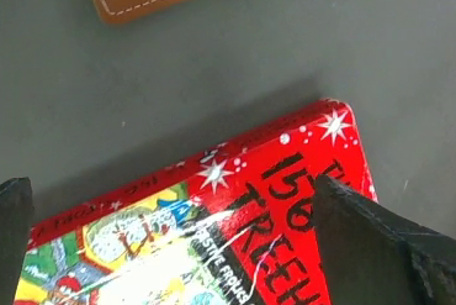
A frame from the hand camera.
### Distance, please: fingertips to the red book. In centimeters, please. A rough figure will do. Say it as you would aloud.
five centimetres

